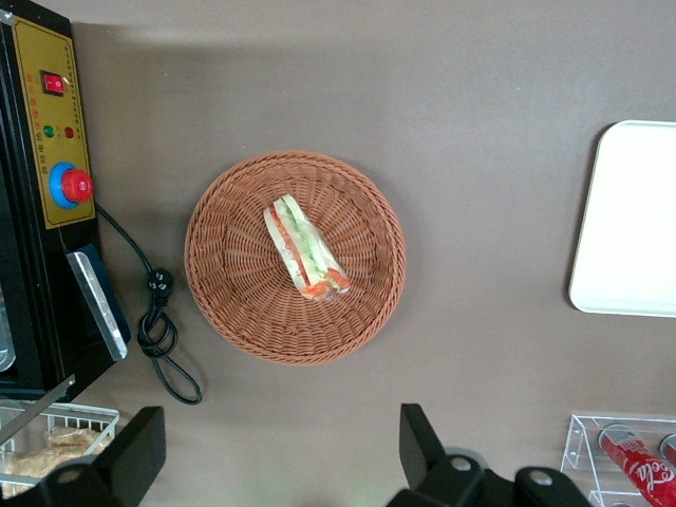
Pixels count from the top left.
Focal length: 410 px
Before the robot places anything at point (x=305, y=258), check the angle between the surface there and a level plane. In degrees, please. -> 45 deg
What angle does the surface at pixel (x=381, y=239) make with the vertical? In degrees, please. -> 34 deg
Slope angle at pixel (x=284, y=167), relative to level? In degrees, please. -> 54 deg
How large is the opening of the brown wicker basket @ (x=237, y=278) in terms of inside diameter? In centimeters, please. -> 27.1 centimeters
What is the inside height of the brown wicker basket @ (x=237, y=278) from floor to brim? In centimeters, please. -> 4.4 centimeters
